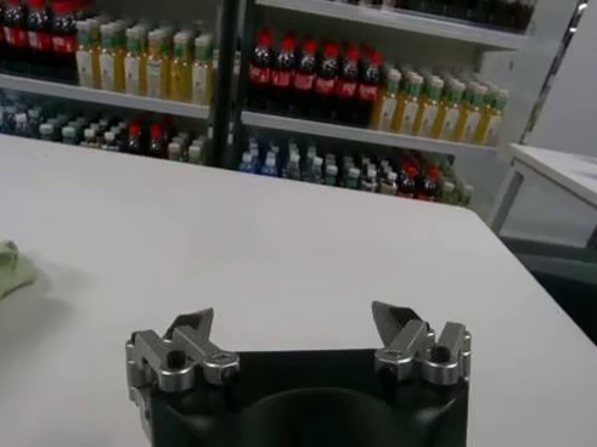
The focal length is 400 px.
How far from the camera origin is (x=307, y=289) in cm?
42.8

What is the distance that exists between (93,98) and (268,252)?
1.138 m

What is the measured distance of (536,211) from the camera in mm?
2256

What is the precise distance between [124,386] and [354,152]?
1.476 meters

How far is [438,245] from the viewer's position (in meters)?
0.563

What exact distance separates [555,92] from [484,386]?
199.9 centimetres

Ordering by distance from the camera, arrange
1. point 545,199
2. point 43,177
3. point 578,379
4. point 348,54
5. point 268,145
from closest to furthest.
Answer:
point 578,379 < point 43,177 < point 348,54 < point 268,145 < point 545,199

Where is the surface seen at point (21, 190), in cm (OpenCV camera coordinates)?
(-35.7, -4.3, 50.4)

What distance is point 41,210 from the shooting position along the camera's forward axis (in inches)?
18.54

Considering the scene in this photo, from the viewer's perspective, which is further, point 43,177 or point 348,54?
point 348,54

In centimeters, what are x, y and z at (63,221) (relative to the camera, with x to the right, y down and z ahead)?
(-27.4, -0.2, 45.9)

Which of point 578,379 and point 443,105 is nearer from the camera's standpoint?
point 578,379

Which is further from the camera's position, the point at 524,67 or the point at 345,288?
the point at 524,67

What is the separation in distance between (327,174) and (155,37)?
0.721 m

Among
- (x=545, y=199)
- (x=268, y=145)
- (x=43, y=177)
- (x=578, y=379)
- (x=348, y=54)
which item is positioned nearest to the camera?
(x=578, y=379)

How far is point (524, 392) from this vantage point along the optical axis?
1.143 feet

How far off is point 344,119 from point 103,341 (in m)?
1.221

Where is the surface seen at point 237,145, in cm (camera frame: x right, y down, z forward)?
(-20.9, -26.8, 137.7)

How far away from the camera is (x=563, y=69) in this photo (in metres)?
1.848

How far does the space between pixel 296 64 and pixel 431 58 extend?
631 mm

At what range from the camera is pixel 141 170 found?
612mm

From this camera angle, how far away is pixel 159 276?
40.4 centimetres

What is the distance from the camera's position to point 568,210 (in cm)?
225.7
